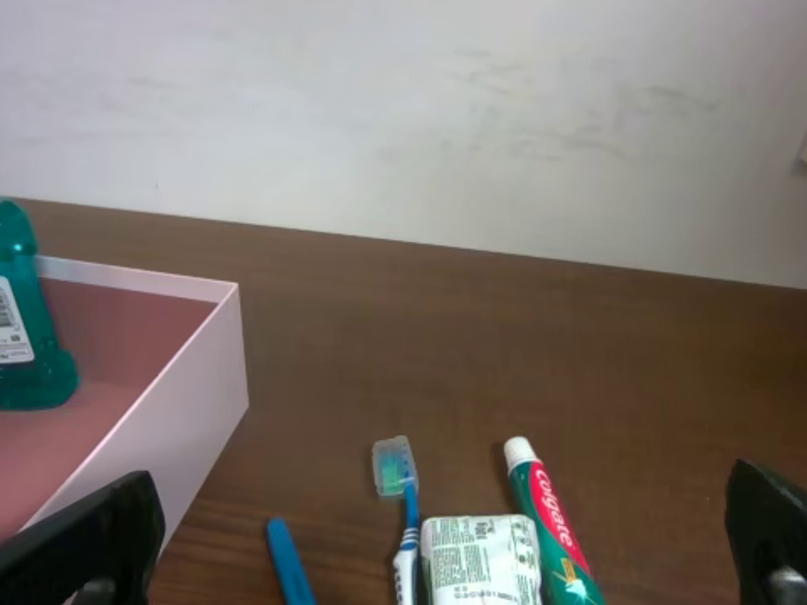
| finger alignment to the red-and-green toothpaste tube @ (567, 573) (m) | right: 0.068 and down: 0.151 |
| the red-and-green toothpaste tube @ (567, 573) axial distance ahead of gripper (m) | 0.107 |
